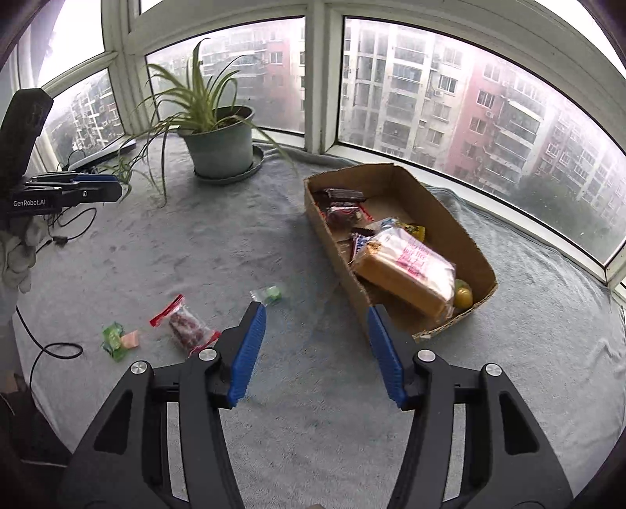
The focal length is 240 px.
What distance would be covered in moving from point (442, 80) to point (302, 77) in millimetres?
279

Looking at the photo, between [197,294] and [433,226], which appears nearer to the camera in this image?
[197,294]

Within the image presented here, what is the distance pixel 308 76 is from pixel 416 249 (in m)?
0.340

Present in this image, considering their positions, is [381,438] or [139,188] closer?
[381,438]

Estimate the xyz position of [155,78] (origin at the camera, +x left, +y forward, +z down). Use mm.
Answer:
(548, 542, -583)

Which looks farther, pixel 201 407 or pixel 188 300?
pixel 188 300

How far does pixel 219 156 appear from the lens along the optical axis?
0.384m

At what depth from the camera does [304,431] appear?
0.605 ft

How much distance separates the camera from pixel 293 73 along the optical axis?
41.3 centimetres

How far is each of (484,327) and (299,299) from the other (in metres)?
0.252

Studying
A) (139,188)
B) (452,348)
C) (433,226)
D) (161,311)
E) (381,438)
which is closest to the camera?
(381,438)

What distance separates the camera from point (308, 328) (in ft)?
0.850

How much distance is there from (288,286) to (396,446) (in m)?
0.226

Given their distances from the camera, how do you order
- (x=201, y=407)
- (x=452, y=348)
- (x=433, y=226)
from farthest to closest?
(x=433, y=226)
(x=452, y=348)
(x=201, y=407)

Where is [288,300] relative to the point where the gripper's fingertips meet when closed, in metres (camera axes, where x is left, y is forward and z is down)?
(0.032, 0.152, 0.026)

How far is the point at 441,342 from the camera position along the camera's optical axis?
0.796 ft

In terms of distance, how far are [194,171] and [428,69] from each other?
48.9cm

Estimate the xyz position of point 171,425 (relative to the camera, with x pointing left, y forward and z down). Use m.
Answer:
(0.153, 0.171, 0.191)

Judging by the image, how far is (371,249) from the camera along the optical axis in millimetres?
244

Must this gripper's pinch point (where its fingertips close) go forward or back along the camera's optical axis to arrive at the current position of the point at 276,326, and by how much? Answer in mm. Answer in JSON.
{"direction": "forward", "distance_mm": 130}

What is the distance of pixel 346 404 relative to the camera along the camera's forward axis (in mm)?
204

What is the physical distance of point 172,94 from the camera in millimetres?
258

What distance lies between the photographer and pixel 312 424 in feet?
0.622

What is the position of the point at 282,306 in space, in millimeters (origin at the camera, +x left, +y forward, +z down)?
(38, 275, 69)

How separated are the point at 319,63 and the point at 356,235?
1.015 ft

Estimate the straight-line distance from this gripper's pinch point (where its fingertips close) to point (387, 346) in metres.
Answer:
0.053

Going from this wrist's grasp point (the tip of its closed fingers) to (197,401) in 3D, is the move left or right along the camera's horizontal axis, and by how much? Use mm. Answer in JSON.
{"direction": "left", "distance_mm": 34}
